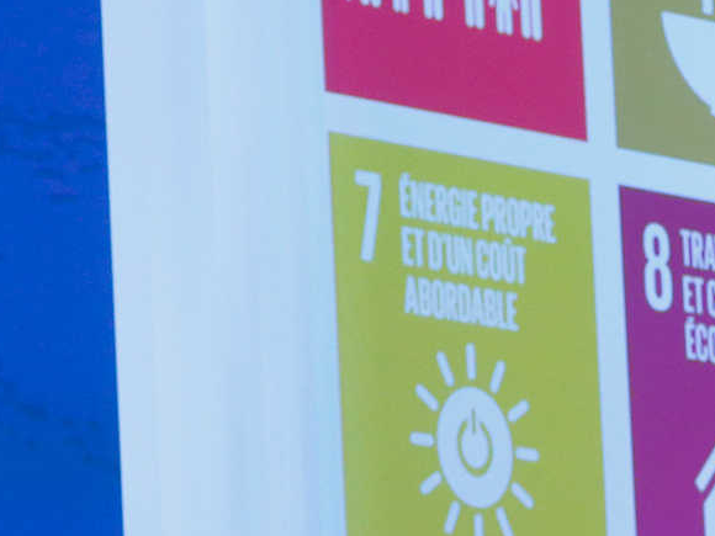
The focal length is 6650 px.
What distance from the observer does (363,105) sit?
8815 millimetres

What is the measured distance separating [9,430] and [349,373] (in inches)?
32.1

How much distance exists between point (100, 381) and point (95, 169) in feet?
0.93

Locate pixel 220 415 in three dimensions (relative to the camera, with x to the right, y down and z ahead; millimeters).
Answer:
(-171, 184, 8307)

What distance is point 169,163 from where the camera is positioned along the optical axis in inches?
329

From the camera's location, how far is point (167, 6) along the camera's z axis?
845 centimetres

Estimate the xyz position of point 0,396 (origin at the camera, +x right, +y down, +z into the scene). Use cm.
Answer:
(-43, 15, 798)

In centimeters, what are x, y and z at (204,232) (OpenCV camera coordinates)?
(-19, -4, 838)

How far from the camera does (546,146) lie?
915 cm

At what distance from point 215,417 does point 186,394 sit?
50 mm

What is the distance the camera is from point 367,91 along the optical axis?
8.83 metres

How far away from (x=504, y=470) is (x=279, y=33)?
0.68 metres

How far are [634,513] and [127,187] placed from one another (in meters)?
1.13

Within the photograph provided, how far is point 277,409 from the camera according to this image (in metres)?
8.46

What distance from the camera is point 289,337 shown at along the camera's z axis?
853 cm

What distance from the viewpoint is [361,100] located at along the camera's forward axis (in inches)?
347

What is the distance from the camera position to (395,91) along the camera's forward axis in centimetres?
888

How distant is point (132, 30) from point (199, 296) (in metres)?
0.35
